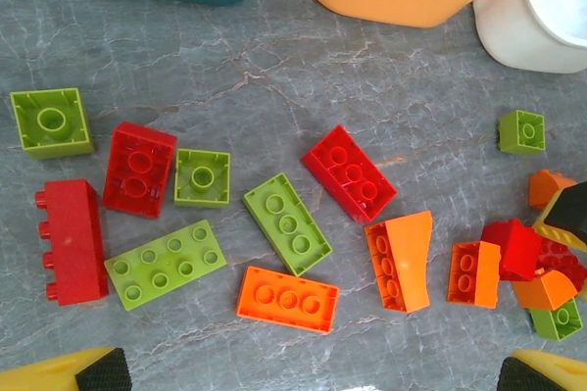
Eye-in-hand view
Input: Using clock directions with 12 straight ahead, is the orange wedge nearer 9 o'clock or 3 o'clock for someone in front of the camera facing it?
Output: 9 o'clock
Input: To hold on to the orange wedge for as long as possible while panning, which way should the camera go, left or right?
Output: Right
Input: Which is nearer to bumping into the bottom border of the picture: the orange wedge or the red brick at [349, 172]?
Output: The orange wedge
